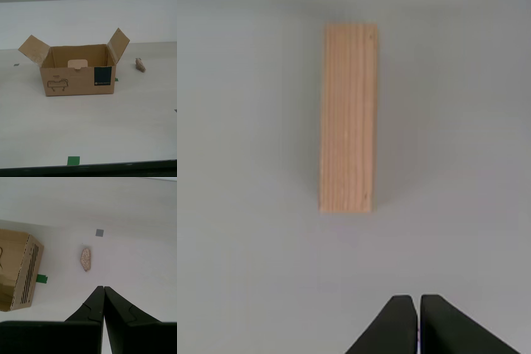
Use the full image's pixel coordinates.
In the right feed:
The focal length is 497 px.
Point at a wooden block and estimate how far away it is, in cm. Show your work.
Position in the image: (347, 117)
Edges: (346, 213), (351, 22)
Apparent size = √((351 - 346)² + (213 - 22)²) = 191 px
Physical size ≈ 12.2 cm
Distance = focal length · physical size / apparent size = 497 · 12.2 / 191 = 31.7 cm
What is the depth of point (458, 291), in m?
0.388
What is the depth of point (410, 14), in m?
0.379
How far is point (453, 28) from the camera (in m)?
0.378
